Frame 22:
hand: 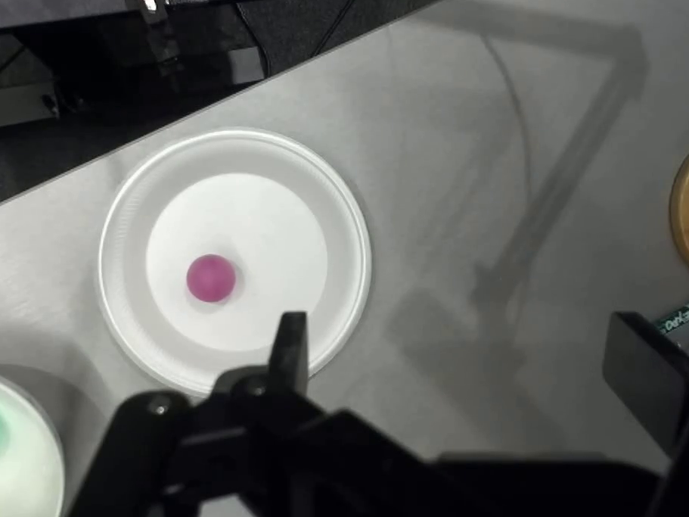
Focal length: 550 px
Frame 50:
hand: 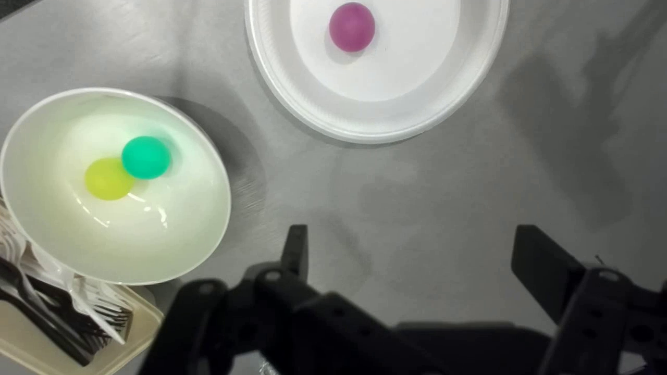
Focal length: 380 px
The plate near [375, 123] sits 14.3 in from the camera.
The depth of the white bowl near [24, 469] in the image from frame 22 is 17.1 in.
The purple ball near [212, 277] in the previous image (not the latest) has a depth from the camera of 17.3 in.
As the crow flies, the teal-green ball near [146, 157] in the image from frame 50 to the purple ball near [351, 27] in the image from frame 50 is 8.2 in.
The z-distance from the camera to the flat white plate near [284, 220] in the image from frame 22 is 18.9 in.
